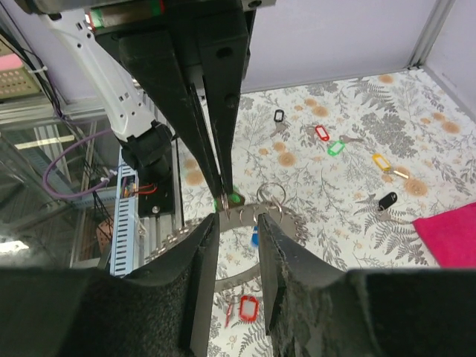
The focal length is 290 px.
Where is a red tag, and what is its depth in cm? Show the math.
Position in the image: (248, 305)
Endpoints: (247, 320), (250, 296)
Apparent size = √((250 - 247)² + (320 - 296)²) = 24 px
True size ≈ 3.6 cm
Depth = focal length · true size / apparent size = 290 · 3.6 / 24 = 43.5 cm
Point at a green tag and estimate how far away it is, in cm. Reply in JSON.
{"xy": [338, 146], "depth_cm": 65.4}
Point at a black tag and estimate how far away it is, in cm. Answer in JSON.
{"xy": [389, 200], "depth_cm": 55.7}
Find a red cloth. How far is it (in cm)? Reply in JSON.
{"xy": [448, 232], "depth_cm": 50.5}
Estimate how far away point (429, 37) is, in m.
0.798
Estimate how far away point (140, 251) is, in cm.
52.3
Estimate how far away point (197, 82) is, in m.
0.147
